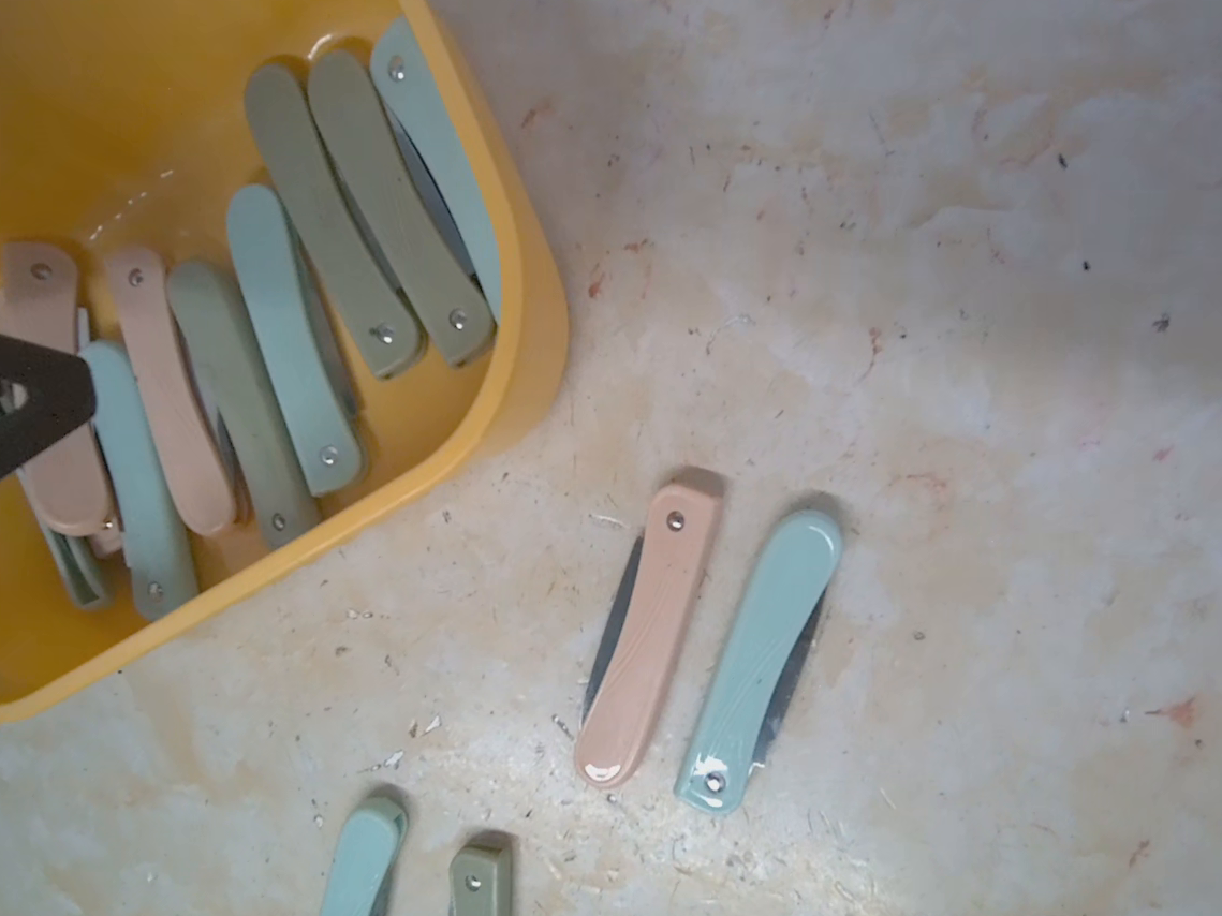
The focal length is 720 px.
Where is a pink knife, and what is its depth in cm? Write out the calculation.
Position in the image: (643, 628)
Edge pixels: (601, 787), (698, 470)
Size in the image = √((698 - 601)² + (787 - 470)²) = 332 px
Physical size ≈ 10.3 cm
Depth = focal length · physical size / size in the image = 720 · 10.3 / 332 = 22.3 cm
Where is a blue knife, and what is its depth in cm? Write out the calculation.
Position in the image: (757, 661)
Edge pixels: (698, 807), (819, 506)
Size in the image = √((819 - 698)² + (807 - 506)²) = 324 px
Physical size ≈ 9.8 cm
Depth = focal length · physical size / size in the image = 720 · 9.8 / 324 = 21.8 cm
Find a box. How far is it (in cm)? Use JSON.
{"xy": [24, 69], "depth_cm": 20.6}
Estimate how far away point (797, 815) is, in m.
0.235
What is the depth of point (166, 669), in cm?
28.5
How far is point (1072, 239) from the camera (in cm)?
20.0
